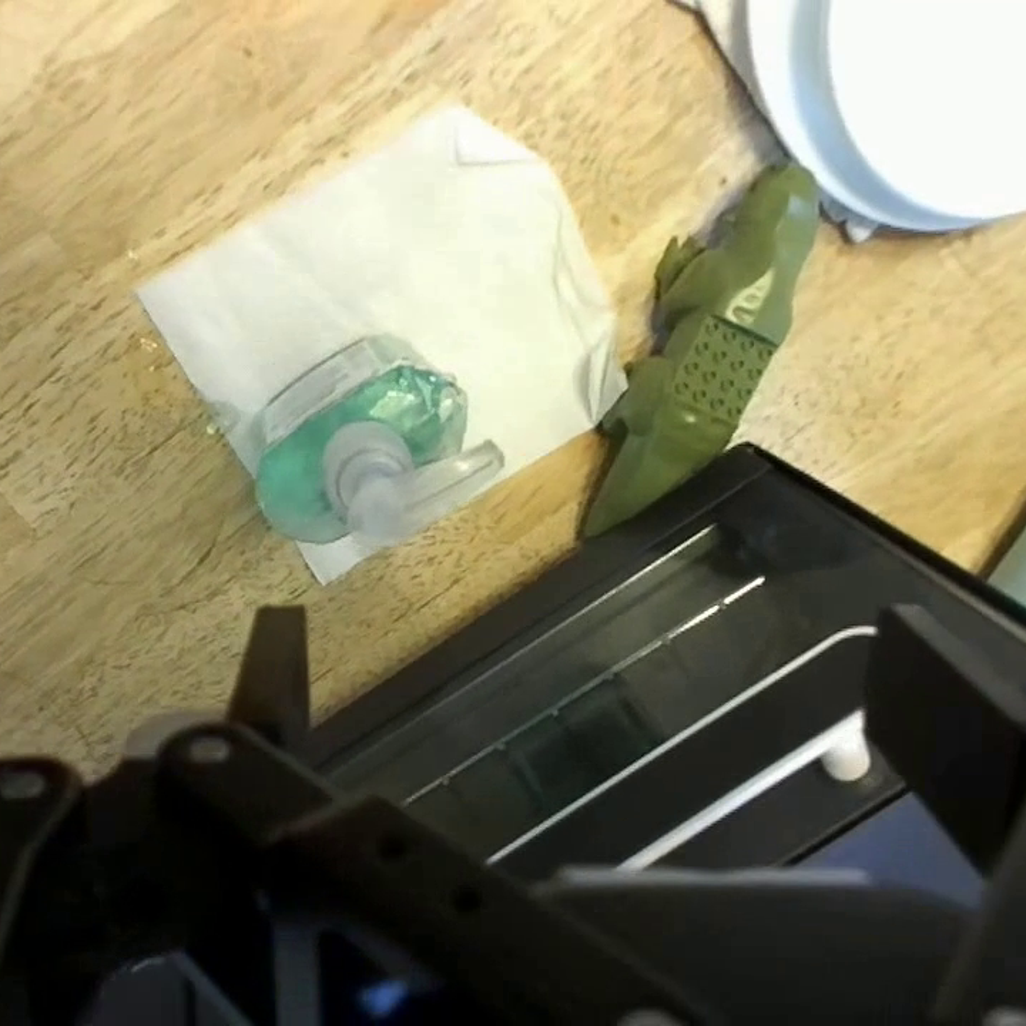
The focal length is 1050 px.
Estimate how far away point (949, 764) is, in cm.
13.8
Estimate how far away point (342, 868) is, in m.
0.09
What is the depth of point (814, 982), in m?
0.08
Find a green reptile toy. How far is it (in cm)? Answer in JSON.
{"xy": [727, 282], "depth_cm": 39.0}
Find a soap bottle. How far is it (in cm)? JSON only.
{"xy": [366, 472], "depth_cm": 29.1}
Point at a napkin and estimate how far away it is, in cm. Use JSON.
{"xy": [423, 251], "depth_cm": 41.6}
